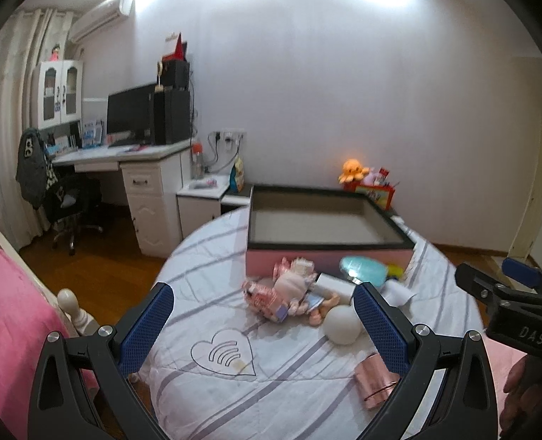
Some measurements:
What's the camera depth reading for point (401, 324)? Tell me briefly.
About 0.2 feet.
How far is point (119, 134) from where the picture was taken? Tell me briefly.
Depth: 4.7 feet.
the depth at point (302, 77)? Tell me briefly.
About 4.0 feet from the camera.
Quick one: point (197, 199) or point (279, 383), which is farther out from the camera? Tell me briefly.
Point (197, 199) lies farther out.
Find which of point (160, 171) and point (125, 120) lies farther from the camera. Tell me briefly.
I'd go with point (125, 120).
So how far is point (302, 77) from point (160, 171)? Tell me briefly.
My estimate is 3.5 feet.
